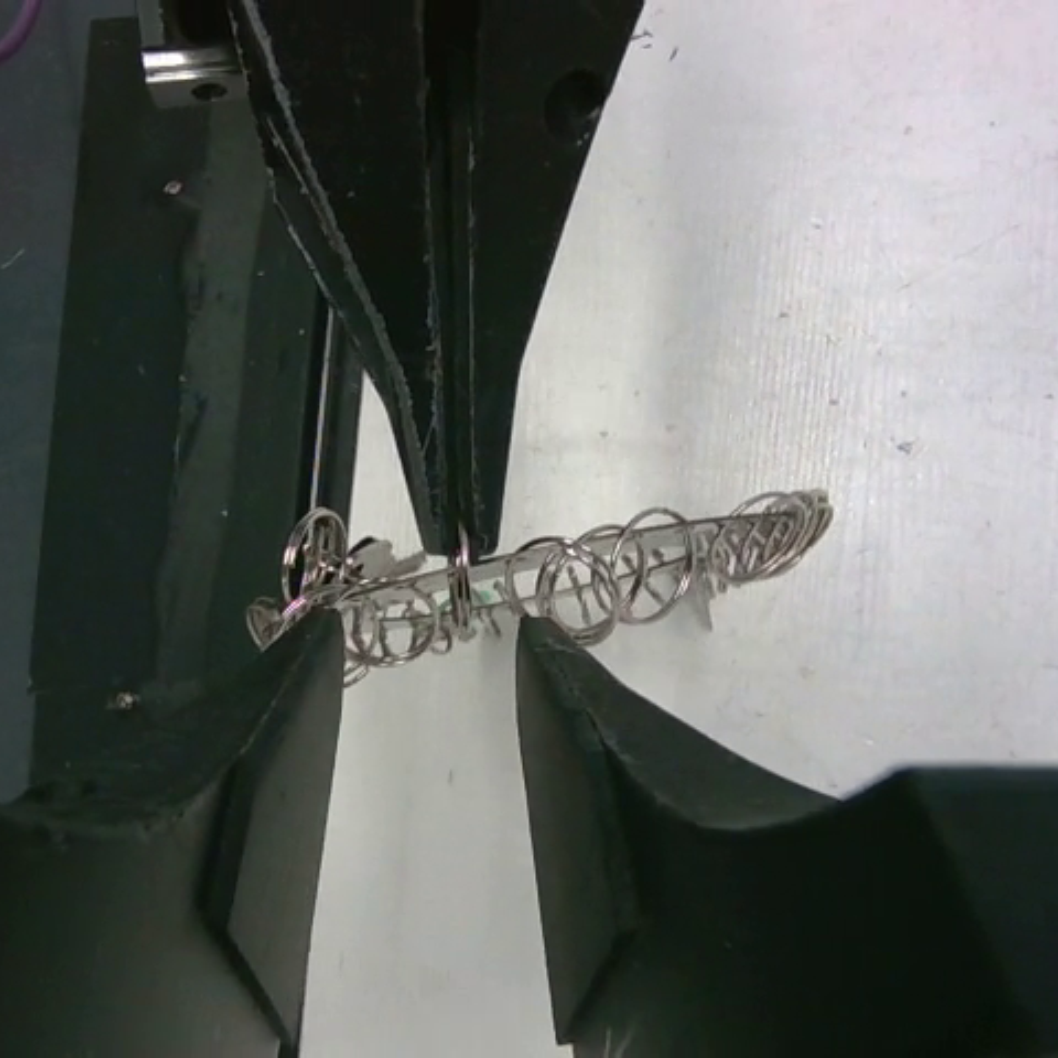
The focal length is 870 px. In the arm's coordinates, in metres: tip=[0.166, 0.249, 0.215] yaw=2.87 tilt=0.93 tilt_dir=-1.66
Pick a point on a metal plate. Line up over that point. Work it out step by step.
Metal plate: at (858, 252)
Where the gripper would land: (450, 628)
Error right in the picture ≈ 0.116 m
Error up in the picture ≈ 0.134 m
Picture right, in the arm's axes = (cos(yaw), sin(yaw)) = (cos(2.87), sin(2.87)) = (-0.963, 0.268)
Picture up, in the arm's axes = (-sin(yaw), cos(yaw)) = (-0.268, -0.963)
Move = error right × picture right + error up × picture up = 0.116 × (-0.963, 0.268) + 0.134 × (-0.268, -0.963) = (-0.148, -0.098) m
Goal = tip + move = (0.166, 0.249) + (-0.148, -0.098) = (0.018, 0.151) m
Length of the move = √((-0.148)² + (-0.098)²) = 0.178 m
Lined up to begin with (within 0.02 m)? 0.178 ≥ 0.02, so no
